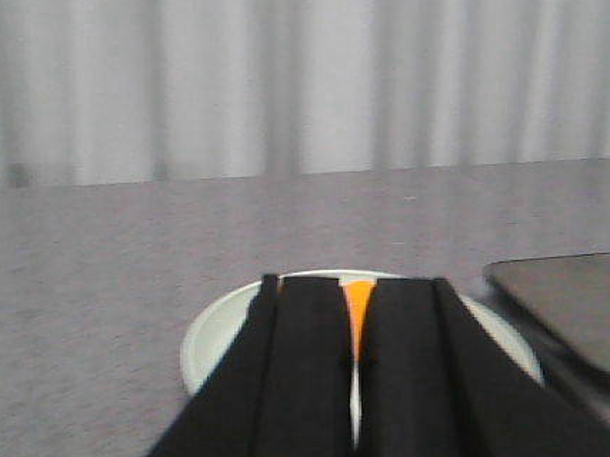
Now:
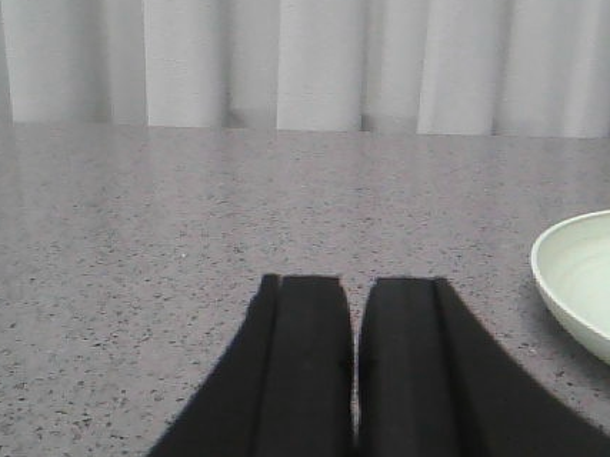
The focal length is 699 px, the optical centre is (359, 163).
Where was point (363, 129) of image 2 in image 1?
[16, 184]
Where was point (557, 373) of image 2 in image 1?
out of view
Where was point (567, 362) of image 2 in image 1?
out of view
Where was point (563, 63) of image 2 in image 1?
[220, 111]
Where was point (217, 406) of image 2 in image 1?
on the gripper
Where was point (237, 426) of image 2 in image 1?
on the gripper
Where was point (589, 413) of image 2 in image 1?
out of view
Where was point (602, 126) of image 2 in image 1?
[260, 166]
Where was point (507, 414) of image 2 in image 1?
on the gripper
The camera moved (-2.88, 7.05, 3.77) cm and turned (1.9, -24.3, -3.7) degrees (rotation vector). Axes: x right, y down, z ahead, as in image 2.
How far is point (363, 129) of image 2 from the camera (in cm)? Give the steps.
Same point in image 1: (16, 184)
Lens distortion: small
Without the rotation = (16, 184) rotated by (-1.9, 24.3, 3.7) degrees = (335, 193)
Disparity in y = 193 - 129 = 64 px
Pixels from centre = 193 - 163 = 30 px
Depth = (focal length * move down - pixels from centre * move ahead) / disparity = (699 * 7.05 - 30 * 3.77) / 64 = (4927.95 - 113.1) / 64 = 4814.85 / 64 = 75.2 cm
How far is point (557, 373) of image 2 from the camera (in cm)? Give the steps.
Same point in image 1: out of view, so can't triangulate
Estimated depth ~ 30.5 cm
